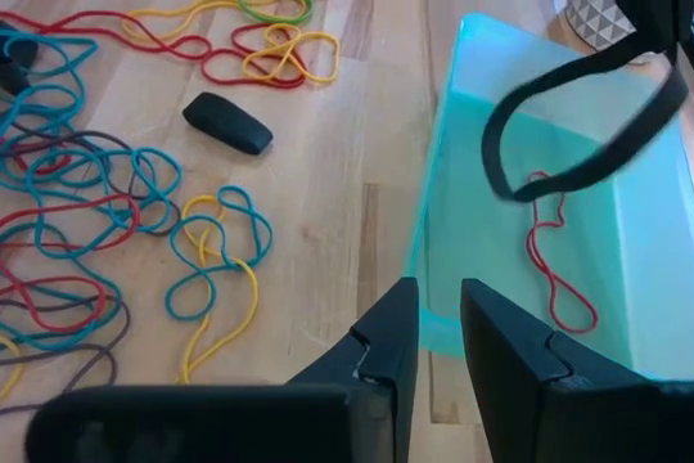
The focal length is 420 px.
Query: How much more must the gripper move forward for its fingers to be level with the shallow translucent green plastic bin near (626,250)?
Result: 20.6 cm
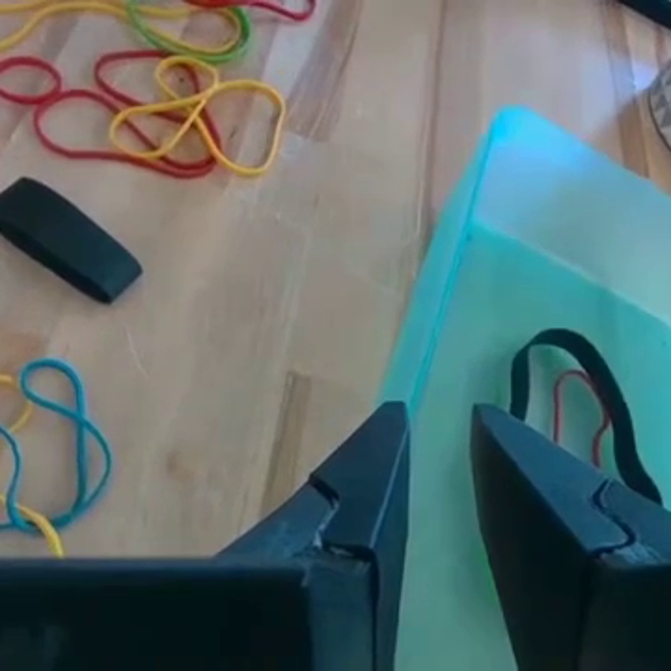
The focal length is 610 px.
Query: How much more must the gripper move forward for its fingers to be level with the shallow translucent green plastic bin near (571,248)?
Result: 23.9 cm
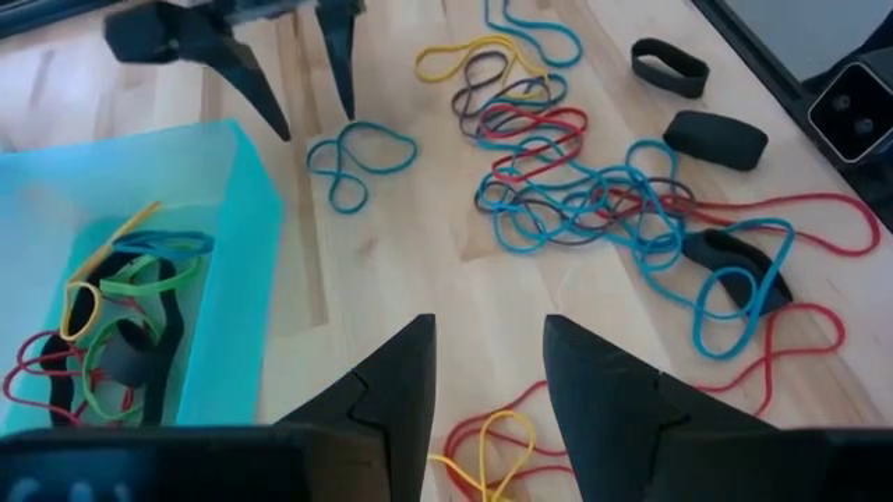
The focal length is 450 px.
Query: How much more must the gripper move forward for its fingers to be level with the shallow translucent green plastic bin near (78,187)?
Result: 21.2 cm
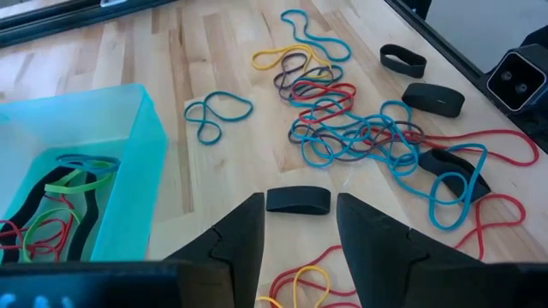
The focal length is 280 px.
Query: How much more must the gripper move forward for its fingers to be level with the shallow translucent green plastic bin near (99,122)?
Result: 20.1 cm
